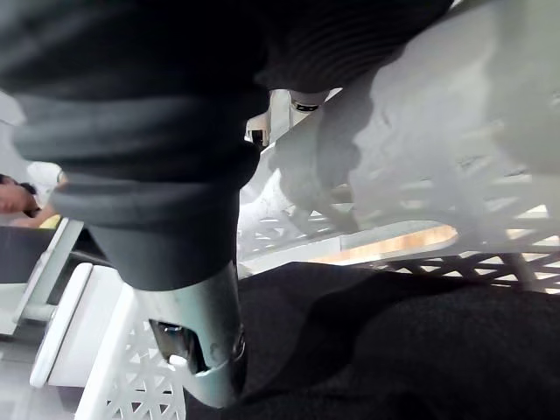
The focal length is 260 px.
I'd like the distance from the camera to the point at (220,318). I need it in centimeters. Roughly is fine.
6

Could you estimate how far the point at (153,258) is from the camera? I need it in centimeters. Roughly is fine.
5

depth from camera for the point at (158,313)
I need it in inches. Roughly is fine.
2

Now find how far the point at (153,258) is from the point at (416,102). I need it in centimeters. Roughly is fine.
7

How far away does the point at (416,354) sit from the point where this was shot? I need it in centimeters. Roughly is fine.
8

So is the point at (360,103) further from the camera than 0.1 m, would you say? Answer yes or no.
No

